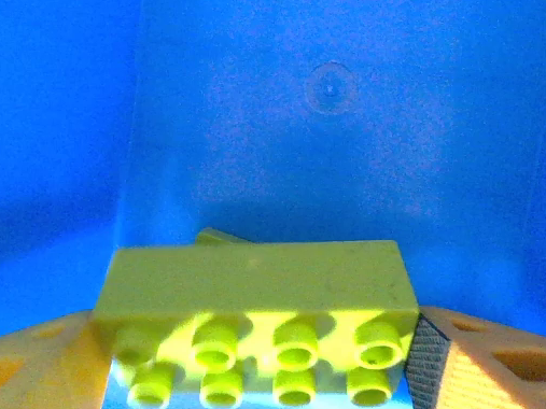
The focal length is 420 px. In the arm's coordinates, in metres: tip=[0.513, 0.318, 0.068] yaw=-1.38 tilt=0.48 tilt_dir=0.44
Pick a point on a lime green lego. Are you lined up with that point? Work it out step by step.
Lime green lego: pixel (294, 321)
Going straight down, the gripper lands at: (256, 332)
Offset right in the picture ≈ 0.008 m
Offset up in the picture ≈ 0.006 m
Picture right, in the arm's axes = (cos(yaw), sin(yaw)) = (cos(-1.38), sin(-1.38)) = (0.190, -0.982)
Picture up, in the arm's axes = (-sin(yaw), cos(yaw)) = (0.982, 0.190)
Move = offset right × picture right + offset up × picture up = 0.008 × (0.190, -0.982) + 0.006 × (0.982, 0.190) = (0.007, -0.007) m
Target = tip + move = (0.513, 0.318) + (0.007, -0.007) = (0.520, 0.311) m
Distance to move = √(0.007² + (-0.007)²) = 0.010 m
Lined up (within 0.02 m)? 0.010 < 0.02, so yes
